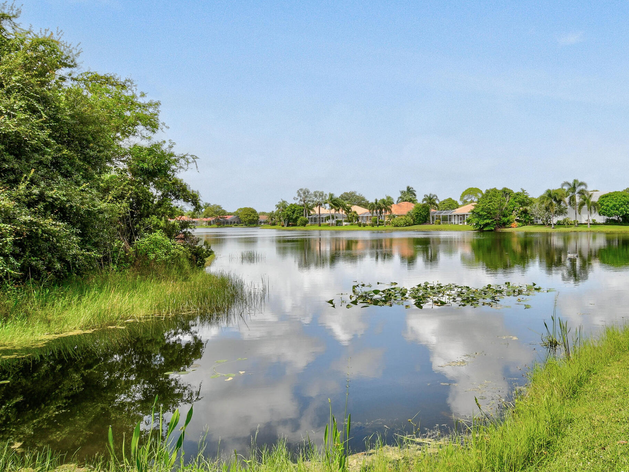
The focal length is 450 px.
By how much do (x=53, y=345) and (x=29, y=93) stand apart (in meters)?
7.32

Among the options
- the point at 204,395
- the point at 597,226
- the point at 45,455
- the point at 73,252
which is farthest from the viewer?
the point at 597,226

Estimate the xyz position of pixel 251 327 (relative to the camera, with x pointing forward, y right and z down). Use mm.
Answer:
(14510, -1834, 2857)

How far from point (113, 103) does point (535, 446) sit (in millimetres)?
25931

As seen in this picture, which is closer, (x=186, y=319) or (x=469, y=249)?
(x=186, y=319)

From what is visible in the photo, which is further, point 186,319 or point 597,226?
point 597,226

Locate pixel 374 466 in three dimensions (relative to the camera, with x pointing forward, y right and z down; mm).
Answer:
(5092, 729, 2650)

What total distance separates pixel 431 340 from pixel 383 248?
34.1m

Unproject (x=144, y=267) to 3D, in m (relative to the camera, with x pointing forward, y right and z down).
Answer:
(19.61, -6.69, 1.29)

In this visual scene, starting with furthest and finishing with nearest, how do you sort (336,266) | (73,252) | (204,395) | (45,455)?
(336,266) > (73,252) > (204,395) > (45,455)

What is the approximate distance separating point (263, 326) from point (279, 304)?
3.48 metres

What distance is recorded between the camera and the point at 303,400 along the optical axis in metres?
8.38

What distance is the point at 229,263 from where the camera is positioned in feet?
112

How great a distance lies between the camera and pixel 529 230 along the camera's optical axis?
243ft

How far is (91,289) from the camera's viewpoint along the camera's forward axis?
50.6 ft

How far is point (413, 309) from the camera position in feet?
51.6

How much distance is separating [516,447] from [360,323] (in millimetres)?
9445

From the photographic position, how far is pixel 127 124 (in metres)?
25.7

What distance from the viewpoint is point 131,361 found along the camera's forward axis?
11.0 m

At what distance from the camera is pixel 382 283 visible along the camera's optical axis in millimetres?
21855

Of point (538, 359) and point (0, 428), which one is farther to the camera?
point (538, 359)

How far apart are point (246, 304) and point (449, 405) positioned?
442 inches

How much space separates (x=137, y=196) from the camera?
21.6 metres
